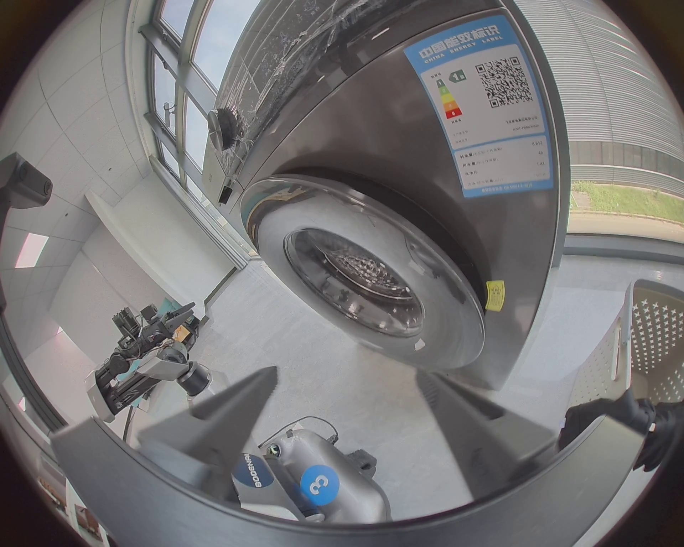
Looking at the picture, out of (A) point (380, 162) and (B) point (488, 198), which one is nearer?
(B) point (488, 198)

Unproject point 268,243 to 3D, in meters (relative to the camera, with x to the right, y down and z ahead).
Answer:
(-0.142, -0.059, 0.340)

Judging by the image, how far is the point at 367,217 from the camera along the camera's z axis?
0.138 m

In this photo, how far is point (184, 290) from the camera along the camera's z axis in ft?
8.548

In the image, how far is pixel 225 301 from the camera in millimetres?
2592

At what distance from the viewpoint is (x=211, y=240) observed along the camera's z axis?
10.092 ft

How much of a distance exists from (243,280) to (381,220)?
10.002ft

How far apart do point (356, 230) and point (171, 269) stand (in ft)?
12.742

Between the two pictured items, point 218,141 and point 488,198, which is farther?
point 218,141

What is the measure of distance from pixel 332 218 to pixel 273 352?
1.155m

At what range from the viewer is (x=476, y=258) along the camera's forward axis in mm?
151

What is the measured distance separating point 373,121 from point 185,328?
3.219 m

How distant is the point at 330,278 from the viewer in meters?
0.488

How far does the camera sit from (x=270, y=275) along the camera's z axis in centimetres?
214.0

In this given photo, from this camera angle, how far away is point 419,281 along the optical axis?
167 mm

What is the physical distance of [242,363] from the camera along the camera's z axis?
3.895 ft

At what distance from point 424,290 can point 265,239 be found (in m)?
0.284

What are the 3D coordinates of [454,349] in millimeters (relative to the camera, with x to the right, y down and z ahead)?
(154, 105, 220)

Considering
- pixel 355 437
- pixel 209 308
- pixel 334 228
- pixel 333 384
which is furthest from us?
pixel 209 308

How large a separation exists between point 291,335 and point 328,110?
3.810ft

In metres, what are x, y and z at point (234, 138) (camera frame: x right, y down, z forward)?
(-0.136, -0.170, 0.180)

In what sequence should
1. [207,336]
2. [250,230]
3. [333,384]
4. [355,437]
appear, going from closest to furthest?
[250,230] < [355,437] < [333,384] < [207,336]

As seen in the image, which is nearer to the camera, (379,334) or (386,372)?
(379,334)
